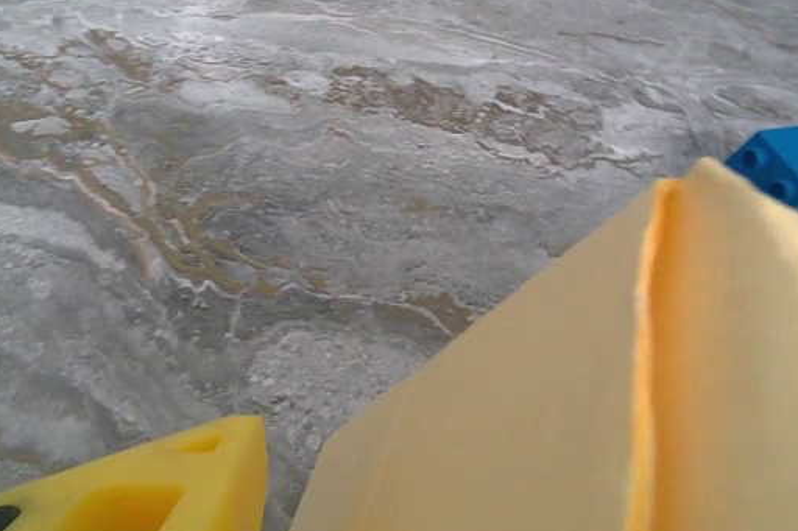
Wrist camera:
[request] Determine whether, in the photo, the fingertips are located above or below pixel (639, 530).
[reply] Above
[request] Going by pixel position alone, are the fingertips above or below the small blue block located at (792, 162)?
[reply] Below
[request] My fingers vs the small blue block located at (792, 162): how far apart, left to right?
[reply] 16.1 centimeters right
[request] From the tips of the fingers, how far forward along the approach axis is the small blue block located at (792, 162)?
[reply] About 14.3 centimeters
